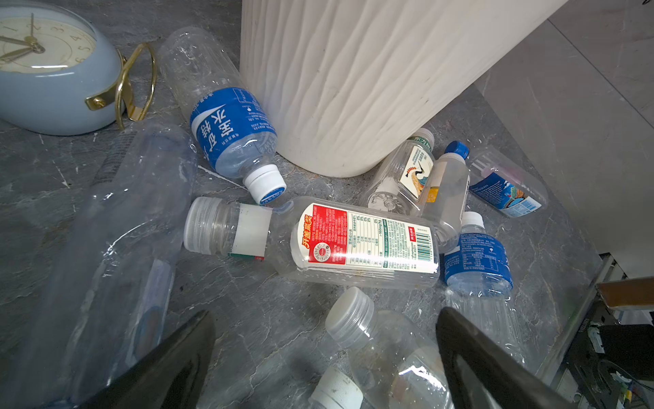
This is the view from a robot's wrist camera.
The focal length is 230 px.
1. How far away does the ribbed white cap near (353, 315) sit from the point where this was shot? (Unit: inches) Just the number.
6.6
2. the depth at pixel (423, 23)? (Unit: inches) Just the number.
5.2
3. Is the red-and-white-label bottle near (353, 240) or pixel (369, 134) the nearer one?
red-and-white-label bottle near (353, 240)
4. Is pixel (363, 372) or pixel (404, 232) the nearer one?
pixel (363, 372)
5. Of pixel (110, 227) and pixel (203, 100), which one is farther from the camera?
pixel (203, 100)
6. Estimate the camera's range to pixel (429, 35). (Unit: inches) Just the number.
5.4
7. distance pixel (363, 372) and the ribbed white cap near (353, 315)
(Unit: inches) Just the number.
1.4
